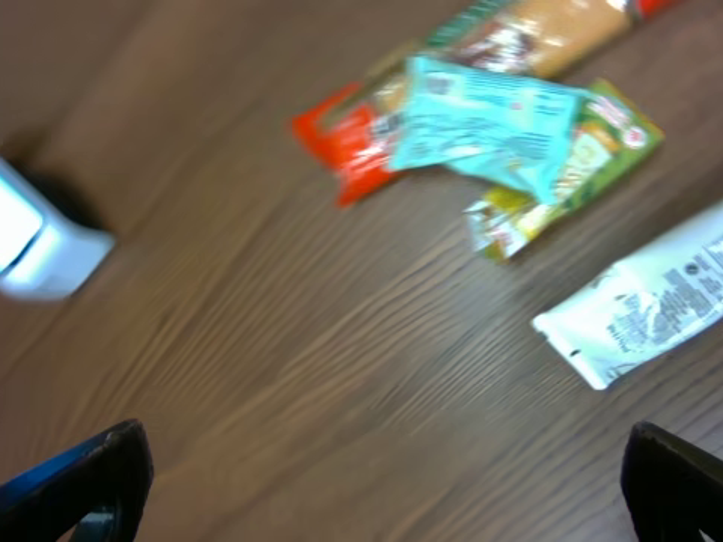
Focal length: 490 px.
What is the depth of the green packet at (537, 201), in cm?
31.7
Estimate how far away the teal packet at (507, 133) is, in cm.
35.5
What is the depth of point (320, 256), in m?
0.430
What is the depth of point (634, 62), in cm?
34.6
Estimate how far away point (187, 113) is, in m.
0.476
